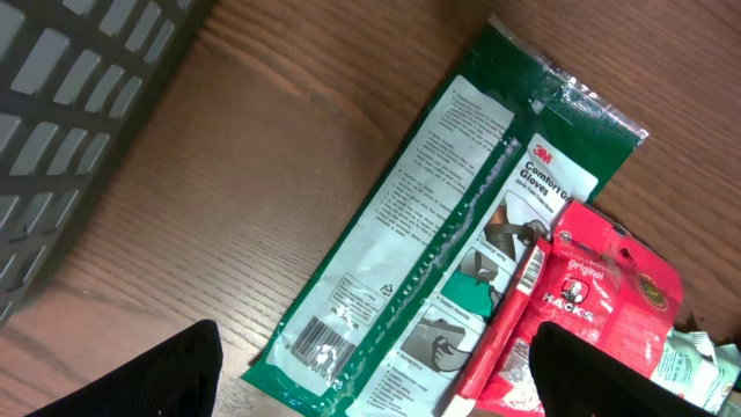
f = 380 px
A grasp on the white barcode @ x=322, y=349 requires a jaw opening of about 4 cm.
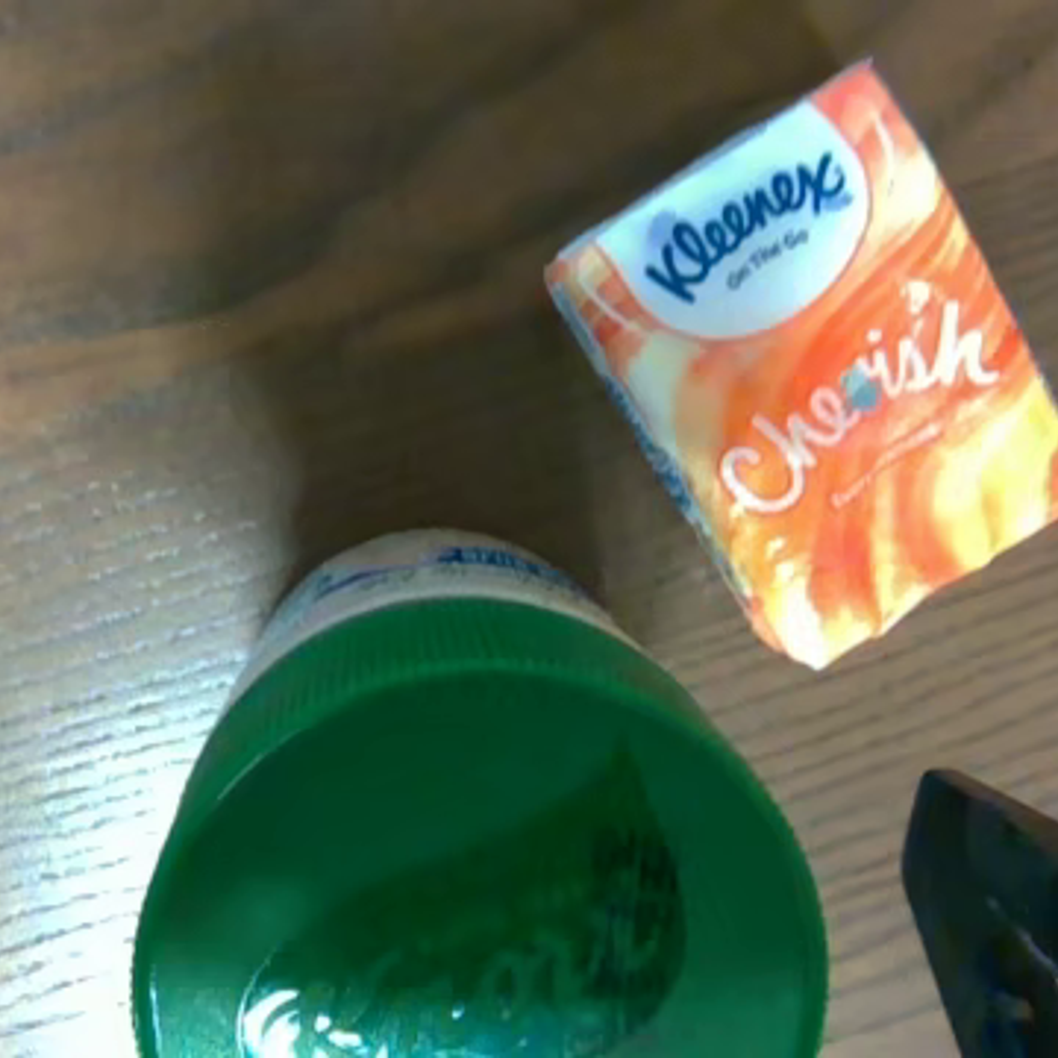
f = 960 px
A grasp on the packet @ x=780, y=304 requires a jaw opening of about 5 cm.
